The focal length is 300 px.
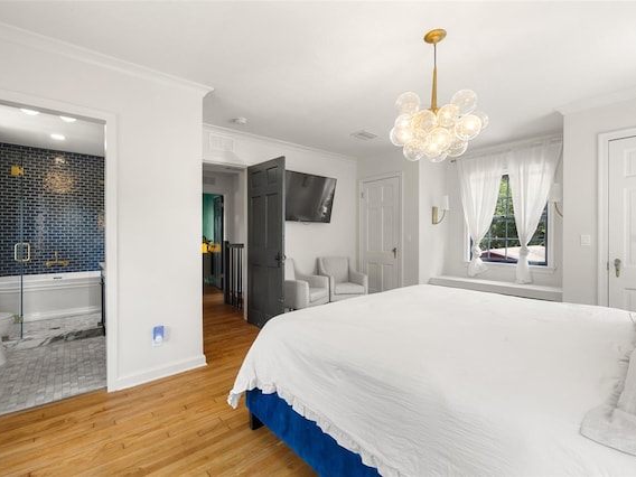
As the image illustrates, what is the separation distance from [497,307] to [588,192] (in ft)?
6.84

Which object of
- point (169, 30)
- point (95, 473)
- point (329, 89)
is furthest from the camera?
point (329, 89)

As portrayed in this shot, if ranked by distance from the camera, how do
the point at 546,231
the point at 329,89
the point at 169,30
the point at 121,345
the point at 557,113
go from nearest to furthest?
the point at 169,30, the point at 121,345, the point at 329,89, the point at 557,113, the point at 546,231

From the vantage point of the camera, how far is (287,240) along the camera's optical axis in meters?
4.69

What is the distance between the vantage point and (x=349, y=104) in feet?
10.7

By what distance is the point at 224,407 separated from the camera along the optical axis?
219 centimetres

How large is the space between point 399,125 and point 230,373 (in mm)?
2528

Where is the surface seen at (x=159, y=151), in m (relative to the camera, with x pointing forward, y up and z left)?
(2.64, 0.77, 1.40)

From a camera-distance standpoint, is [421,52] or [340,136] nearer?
[421,52]

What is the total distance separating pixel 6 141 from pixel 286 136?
4.04 meters

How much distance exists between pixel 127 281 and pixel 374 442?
2264 mm

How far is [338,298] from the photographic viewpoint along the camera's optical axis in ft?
14.7

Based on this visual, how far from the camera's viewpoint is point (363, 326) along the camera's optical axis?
168cm

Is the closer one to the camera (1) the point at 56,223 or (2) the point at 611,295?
(2) the point at 611,295

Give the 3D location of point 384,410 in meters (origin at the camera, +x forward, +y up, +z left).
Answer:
(1.16, -0.66, -0.25)

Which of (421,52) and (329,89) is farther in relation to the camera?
(329,89)

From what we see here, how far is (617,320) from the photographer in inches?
73.2

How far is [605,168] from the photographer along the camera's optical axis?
10.0ft

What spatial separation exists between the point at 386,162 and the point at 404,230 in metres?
1.18

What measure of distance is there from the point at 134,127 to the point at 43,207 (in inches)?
136

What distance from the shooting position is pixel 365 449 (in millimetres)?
1193

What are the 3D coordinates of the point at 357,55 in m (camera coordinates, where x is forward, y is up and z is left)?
(2.32, 1.40, -0.30)

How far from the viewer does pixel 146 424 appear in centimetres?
198
